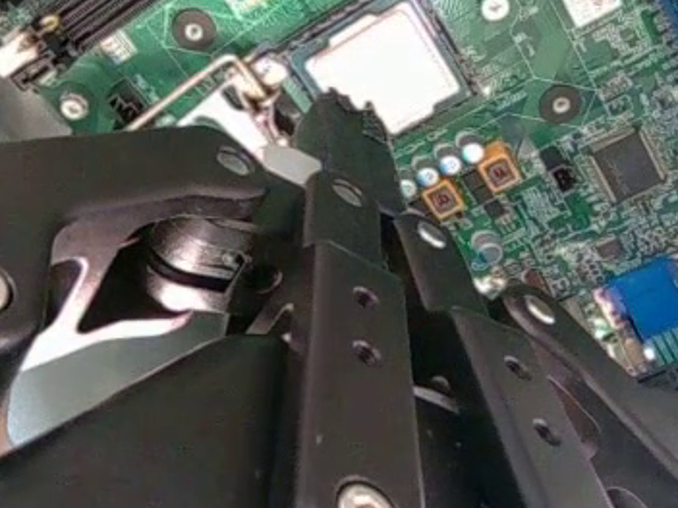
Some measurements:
(1) Tell me the distance from the camera to the spot at (103, 333). (in mm) Just the number.
Solution: 103
(2) So is the spot at (321, 425) further from the camera than 40 mm, would you say?
Solution: Yes.
(3) In this photo, does the spot at (497, 329) lie less than 200 mm from the point the shot was taken from?
Solution: Yes.
(4) Is the spot at (663, 375) further away from the camera than the spot at (105, 184)?
Solution: Yes.
